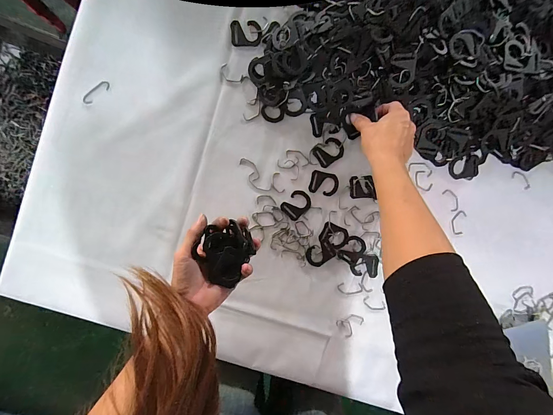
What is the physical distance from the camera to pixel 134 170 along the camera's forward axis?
0.416 m

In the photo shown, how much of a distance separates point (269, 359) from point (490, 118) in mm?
504

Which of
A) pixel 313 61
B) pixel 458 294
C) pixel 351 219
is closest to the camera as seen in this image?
pixel 458 294

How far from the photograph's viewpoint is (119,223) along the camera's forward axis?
422mm

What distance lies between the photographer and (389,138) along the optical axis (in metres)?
0.352

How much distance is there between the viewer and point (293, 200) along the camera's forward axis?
436 mm

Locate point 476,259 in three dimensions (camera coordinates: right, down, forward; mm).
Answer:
(331, 86, 471)

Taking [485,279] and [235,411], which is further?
[485,279]

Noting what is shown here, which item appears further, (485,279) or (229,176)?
(485,279)

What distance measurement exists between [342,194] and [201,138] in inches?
9.06

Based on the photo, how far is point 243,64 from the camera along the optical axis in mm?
409

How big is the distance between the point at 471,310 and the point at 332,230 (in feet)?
0.756

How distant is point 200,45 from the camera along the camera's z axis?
407mm

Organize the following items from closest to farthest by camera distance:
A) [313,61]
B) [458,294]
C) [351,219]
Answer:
[458,294]
[313,61]
[351,219]

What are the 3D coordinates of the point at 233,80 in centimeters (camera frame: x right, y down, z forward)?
(-6.3, -18.4, 41.2)

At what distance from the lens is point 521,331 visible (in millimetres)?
477

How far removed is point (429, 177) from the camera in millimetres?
449

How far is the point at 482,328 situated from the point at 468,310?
0.61 inches

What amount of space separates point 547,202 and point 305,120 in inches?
16.60

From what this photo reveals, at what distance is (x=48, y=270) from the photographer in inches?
16.63

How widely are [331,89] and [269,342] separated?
1.317 feet

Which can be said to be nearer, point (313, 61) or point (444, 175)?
point (313, 61)

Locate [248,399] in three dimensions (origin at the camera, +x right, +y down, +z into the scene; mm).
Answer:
(-44, 306, 454)
